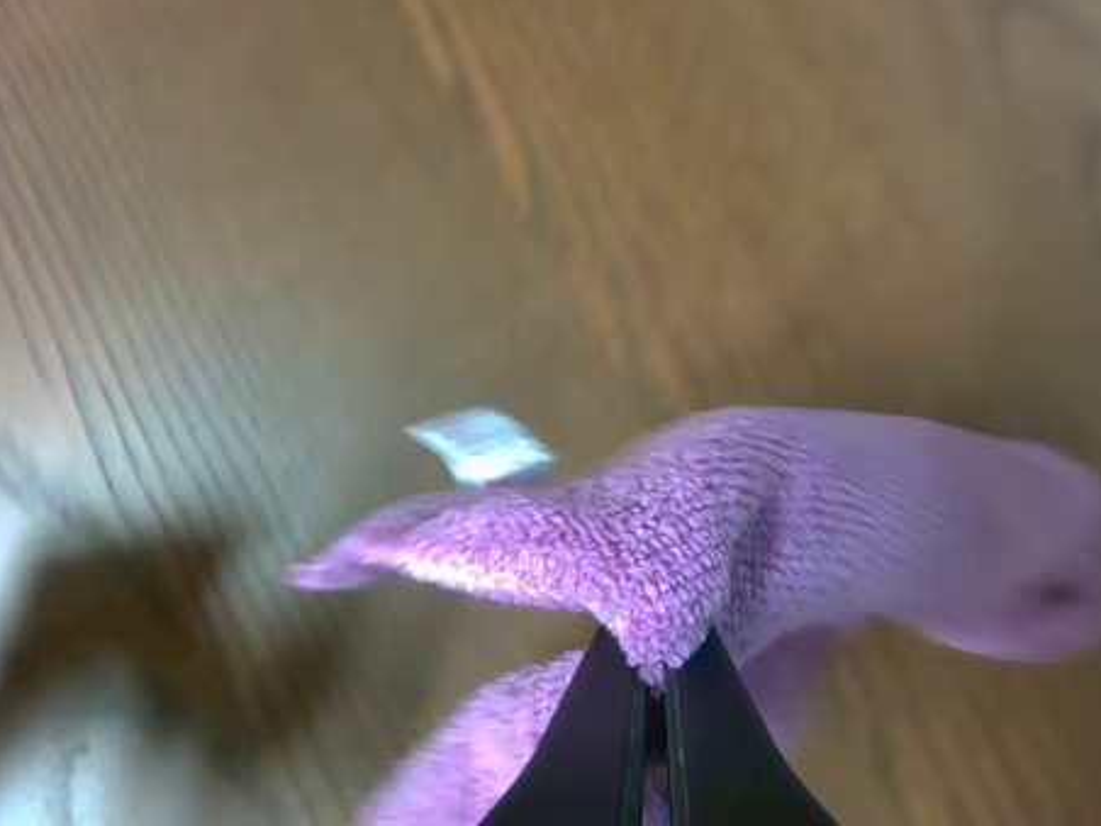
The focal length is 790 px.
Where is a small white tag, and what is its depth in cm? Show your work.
Position in the image: (490, 451)
Opposite edges: (471, 410), (489, 483)
Apparent size = sqrt((489 - 471)**2 + (483 - 410)**2) = 75 px
True size ~ 2.9 cm
Depth = focal length * true size / apparent size = 790 * 2.9 / 75 = 30.5 cm
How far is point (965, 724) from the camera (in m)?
0.312
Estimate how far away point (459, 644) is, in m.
0.288
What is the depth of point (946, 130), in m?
0.358
